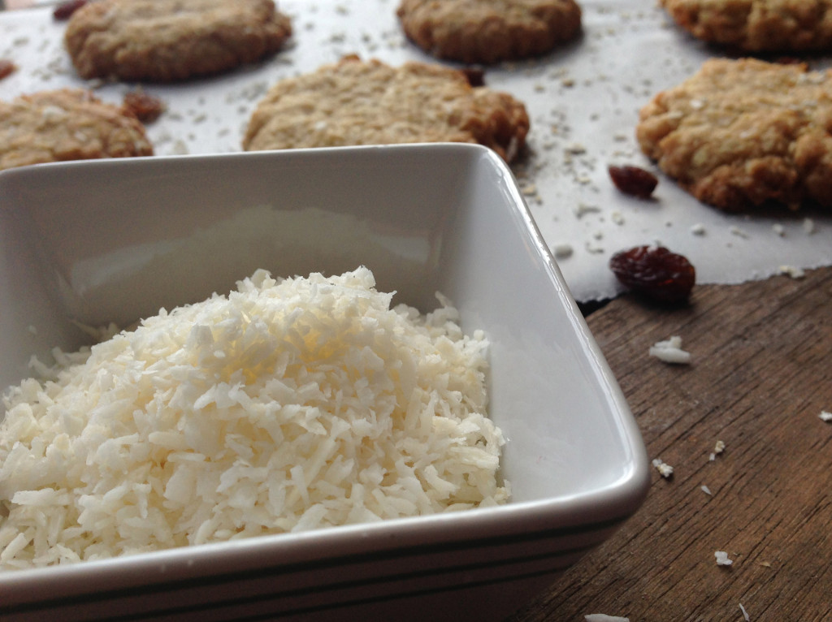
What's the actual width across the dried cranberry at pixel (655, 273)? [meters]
0.010
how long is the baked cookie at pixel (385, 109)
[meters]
0.061
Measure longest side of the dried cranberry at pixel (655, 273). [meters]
0.017
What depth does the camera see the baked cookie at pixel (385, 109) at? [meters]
0.253
